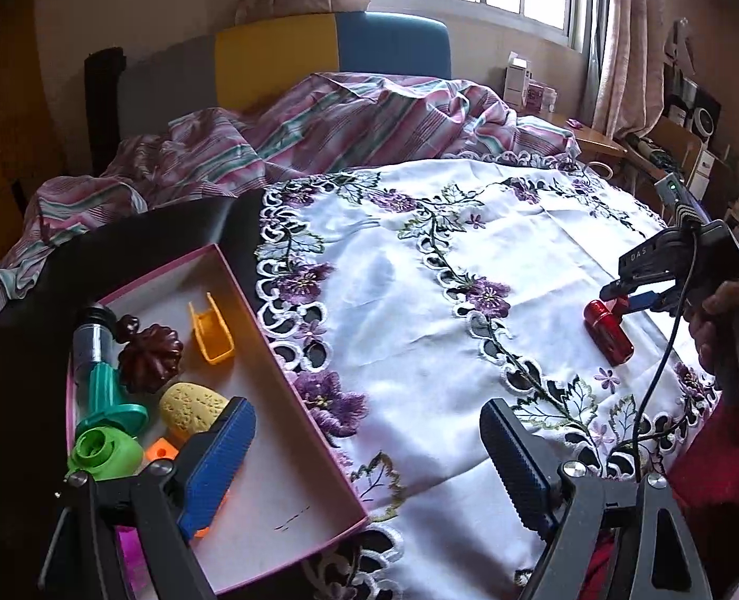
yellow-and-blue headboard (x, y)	<327, 51>
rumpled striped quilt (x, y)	<263, 136>
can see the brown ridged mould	yes
